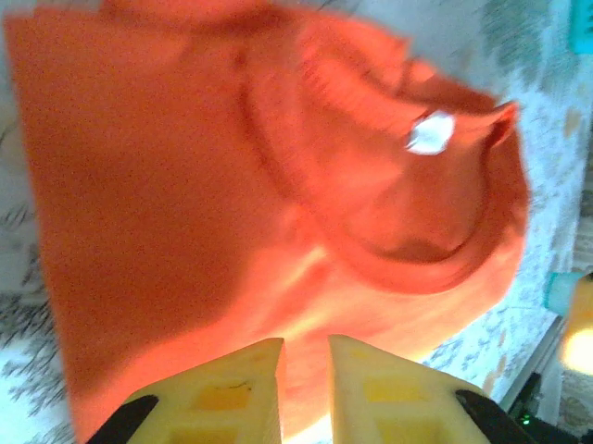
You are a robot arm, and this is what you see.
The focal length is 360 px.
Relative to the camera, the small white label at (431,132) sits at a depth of 158 mm.
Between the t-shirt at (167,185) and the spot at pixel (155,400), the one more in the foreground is the spot at pixel (155,400).
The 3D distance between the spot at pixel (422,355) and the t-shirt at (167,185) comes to 148 mm.
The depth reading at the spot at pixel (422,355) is 178 mm.
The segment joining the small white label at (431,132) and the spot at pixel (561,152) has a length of 385 mm.
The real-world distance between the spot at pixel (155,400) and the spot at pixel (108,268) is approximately 44 mm.
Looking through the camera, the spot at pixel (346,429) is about 59 mm away.
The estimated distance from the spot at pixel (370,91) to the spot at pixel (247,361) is 99 mm.
